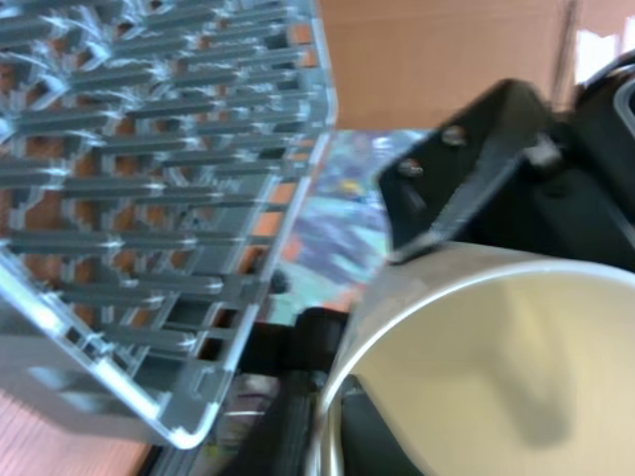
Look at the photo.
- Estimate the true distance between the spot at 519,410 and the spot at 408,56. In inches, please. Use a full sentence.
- The distance separating the spot at 519,410 and the spot at 408,56 is roughly 29.9 in.
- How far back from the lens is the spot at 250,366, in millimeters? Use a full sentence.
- Seen from the camera, the spot at 250,366 lies at a depth of 482 mm.
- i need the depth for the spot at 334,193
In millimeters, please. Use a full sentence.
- From the viewpoint of this photo, the spot at 334,193 is 1012 mm away.
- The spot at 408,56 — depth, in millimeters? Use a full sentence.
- From the viewpoint of this photo, the spot at 408,56 is 766 mm away.
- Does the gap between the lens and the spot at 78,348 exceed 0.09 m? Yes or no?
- yes
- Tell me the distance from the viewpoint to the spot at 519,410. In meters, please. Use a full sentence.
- The z-distance from the camera to the spot at 519,410 is 0.115 m.
